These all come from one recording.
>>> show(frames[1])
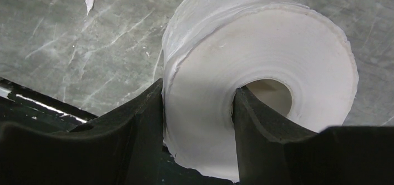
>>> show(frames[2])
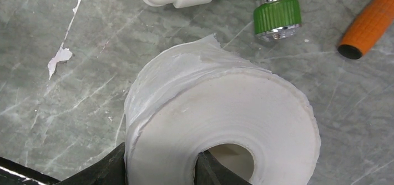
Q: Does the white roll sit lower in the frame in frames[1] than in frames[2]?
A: no
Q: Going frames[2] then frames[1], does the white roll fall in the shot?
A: no
